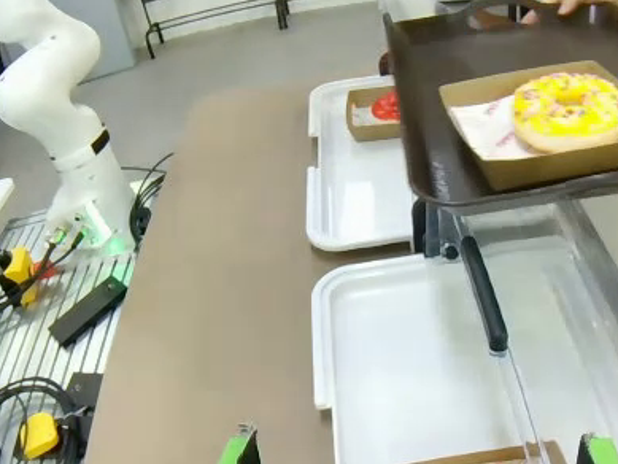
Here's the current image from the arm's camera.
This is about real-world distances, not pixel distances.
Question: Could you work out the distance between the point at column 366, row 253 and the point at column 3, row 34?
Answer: ~69.9 cm

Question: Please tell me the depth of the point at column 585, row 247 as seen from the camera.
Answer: ~57.5 cm

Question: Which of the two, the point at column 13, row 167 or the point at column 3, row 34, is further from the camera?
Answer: the point at column 13, row 167

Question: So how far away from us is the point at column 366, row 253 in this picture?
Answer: ~68.0 cm

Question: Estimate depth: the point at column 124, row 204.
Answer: ~105.9 cm

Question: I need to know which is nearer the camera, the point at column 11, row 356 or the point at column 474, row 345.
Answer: the point at column 474, row 345

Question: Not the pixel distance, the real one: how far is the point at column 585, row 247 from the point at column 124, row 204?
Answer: ~81.1 cm

